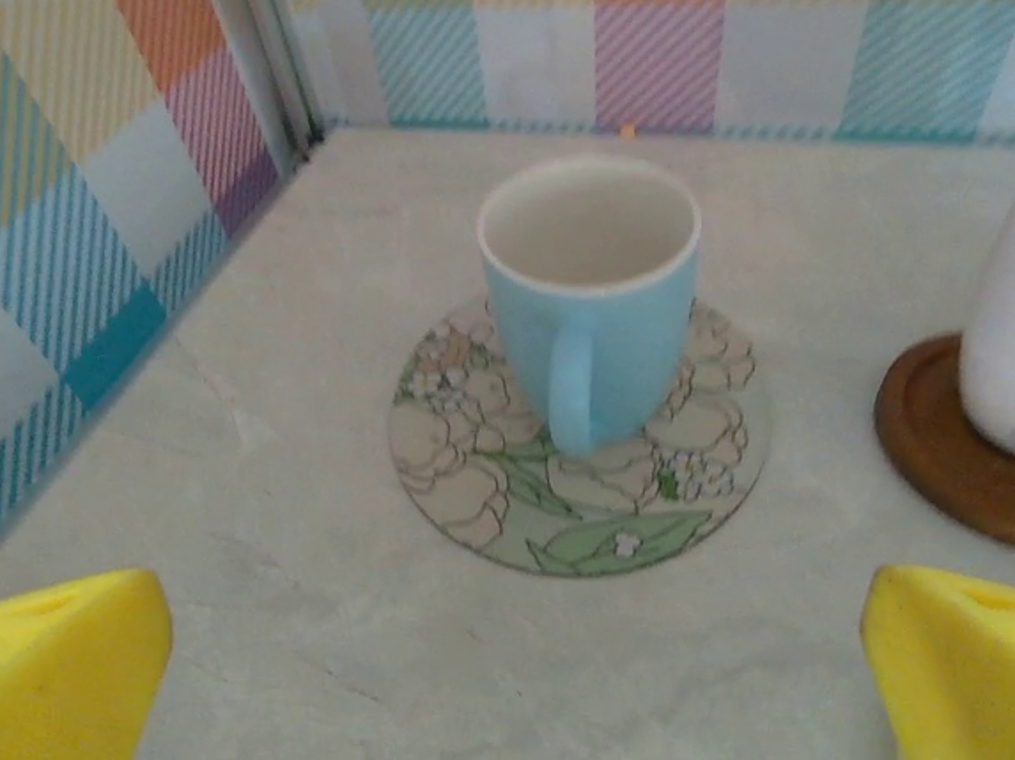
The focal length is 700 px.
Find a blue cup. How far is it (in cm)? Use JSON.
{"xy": [587, 236], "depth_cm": 29.2}
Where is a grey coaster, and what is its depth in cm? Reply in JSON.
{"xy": [480, 470], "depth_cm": 31.0}
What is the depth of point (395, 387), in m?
0.353
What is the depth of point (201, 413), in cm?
35.5
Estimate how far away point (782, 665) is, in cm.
24.1
